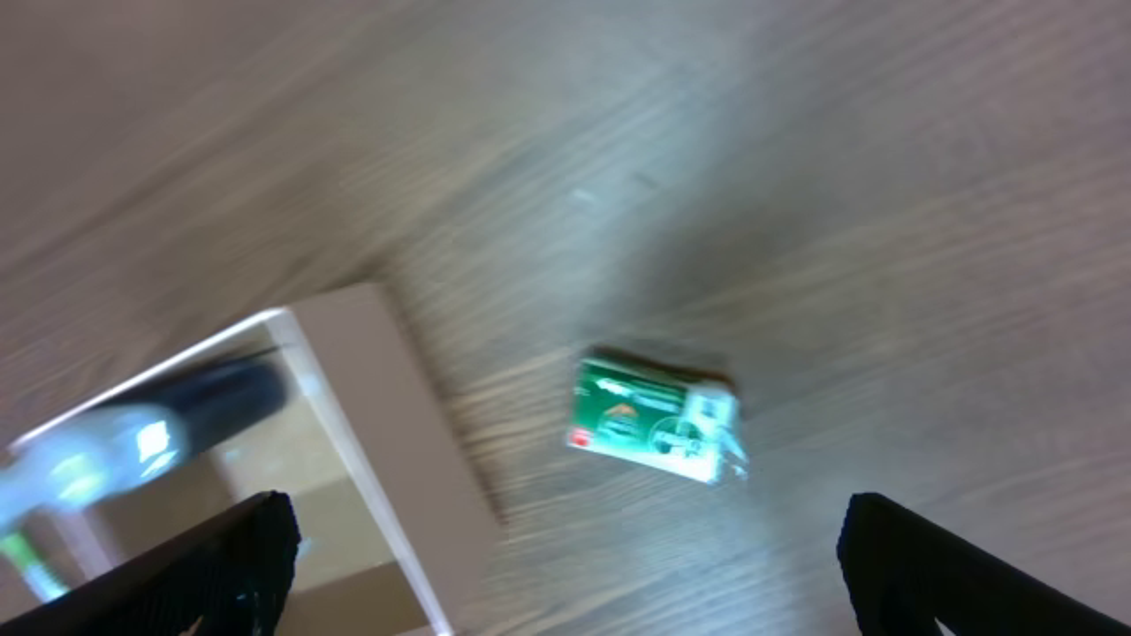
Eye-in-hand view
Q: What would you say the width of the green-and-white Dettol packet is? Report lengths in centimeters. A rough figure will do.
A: 5cm.
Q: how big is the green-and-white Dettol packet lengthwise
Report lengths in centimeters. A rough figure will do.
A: 9cm.
